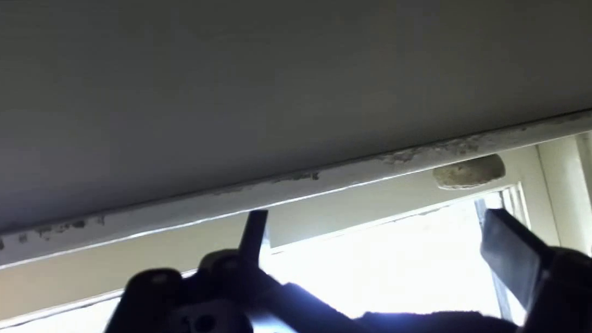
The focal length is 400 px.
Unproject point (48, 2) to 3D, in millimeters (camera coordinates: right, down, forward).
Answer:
(-167, -111, 273)

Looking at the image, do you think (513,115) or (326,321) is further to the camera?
(513,115)

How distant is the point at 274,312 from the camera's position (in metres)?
0.088

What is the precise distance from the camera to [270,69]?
1.037 feet

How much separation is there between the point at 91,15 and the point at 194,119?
0.324ft

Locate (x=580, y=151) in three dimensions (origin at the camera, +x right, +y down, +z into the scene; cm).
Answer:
(32.0, -1.6, 44.3)

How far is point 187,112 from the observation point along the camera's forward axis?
0.292 meters

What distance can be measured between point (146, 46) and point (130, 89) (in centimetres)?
3.4

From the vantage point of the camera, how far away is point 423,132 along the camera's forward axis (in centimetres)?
34.9

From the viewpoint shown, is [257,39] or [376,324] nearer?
[376,324]

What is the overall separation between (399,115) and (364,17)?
91mm

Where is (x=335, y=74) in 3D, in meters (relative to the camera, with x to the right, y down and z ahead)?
(0.033, -0.076, 0.332)

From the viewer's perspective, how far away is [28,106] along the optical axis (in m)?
0.263

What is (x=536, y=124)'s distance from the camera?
1.237 feet

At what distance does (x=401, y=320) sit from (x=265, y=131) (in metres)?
0.229

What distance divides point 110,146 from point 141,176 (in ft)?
0.093

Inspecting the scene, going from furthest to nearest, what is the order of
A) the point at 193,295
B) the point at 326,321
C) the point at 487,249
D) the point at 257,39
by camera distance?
the point at 257,39
the point at 487,249
the point at 193,295
the point at 326,321

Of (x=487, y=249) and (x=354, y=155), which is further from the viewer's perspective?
(x=354, y=155)

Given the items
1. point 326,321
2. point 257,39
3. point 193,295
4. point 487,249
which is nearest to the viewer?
point 326,321

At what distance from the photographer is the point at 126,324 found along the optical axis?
9.1cm

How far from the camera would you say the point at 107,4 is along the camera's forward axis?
0.937ft

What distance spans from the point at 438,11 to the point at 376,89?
10.7 centimetres

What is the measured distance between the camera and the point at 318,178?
0.304 m
